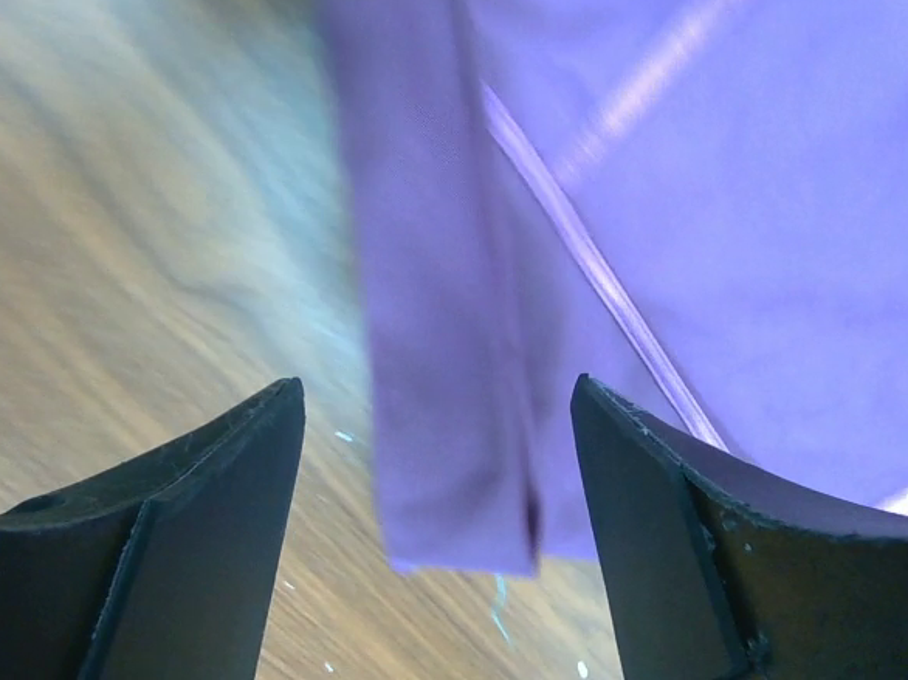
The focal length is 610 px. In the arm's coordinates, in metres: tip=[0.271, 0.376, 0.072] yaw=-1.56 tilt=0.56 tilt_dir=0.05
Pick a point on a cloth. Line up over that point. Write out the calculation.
Cloth: at (634, 154)
Going straight down, the gripper lands at: (442, 315)
Gap right in the image ≈ 0.059 m
Gap up in the image ≈ 0.053 m
Image right, in the arm's axes = (cos(yaw), sin(yaw)) = (cos(-1.56), sin(-1.56)) = (0.011, -1.000)
Image up, in the arm's axes = (-sin(yaw), cos(yaw)) = (1.000, 0.011)
Move = gap right × image right + gap up × image up = 0.059 × (0.011, -1.000) + 0.053 × (1.000, 0.011) = (0.054, -0.058) m
New position = tip + move = (0.271, 0.376) + (0.054, -0.058) = (0.325, 0.318) m
Length of the move = √(0.054² + (-0.058)²) = 0.079 m
Lined up before the move (within 0.02 m)? 0.079 ≥ 0.02, so no
